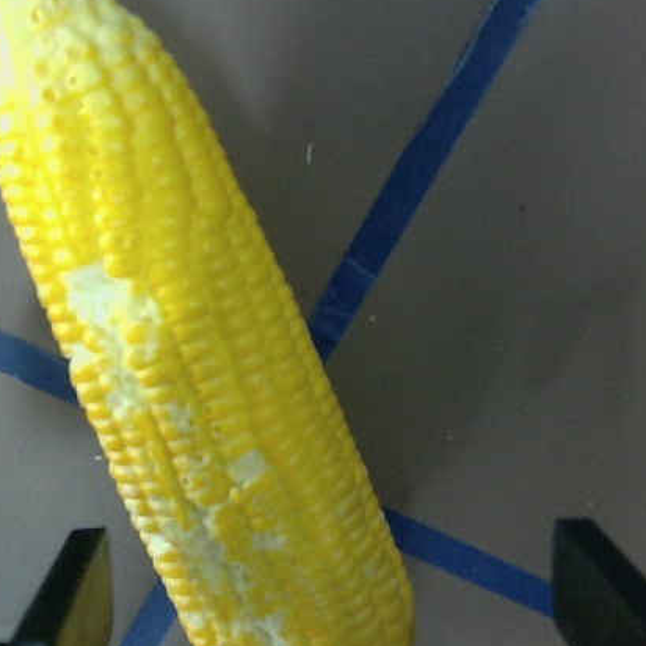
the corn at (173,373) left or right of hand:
left
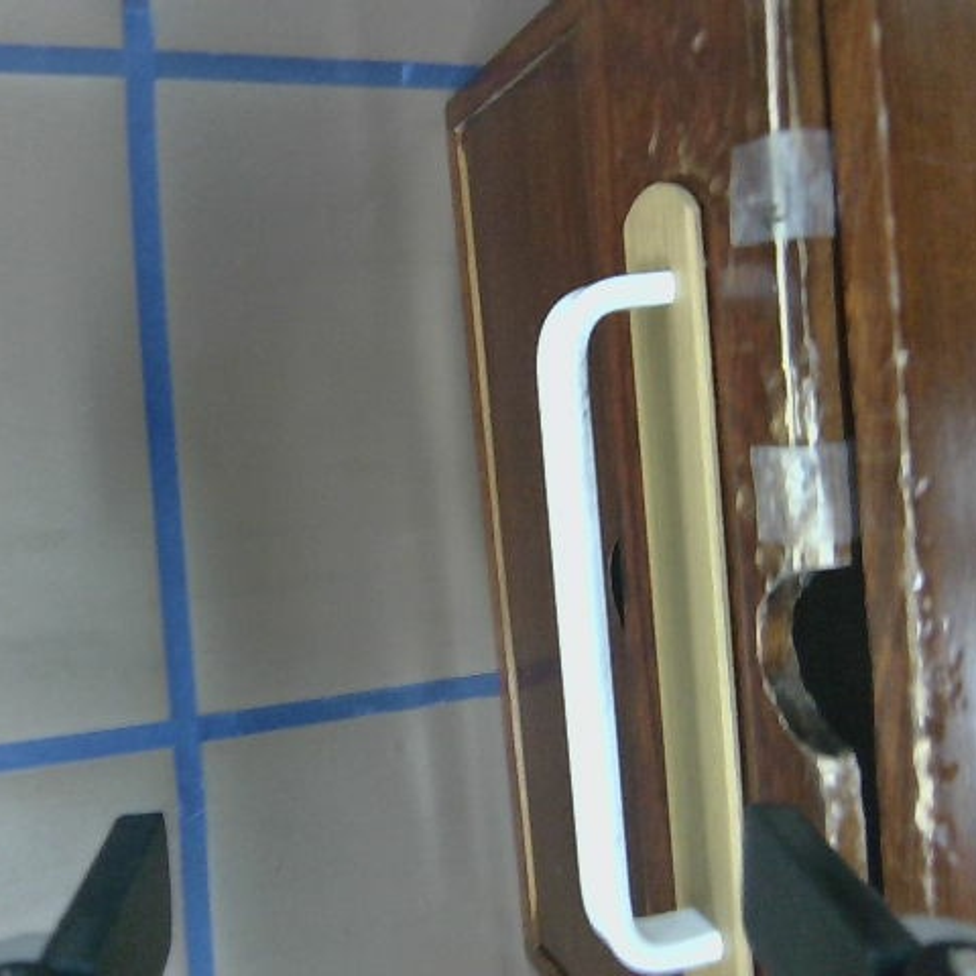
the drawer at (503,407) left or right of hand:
right
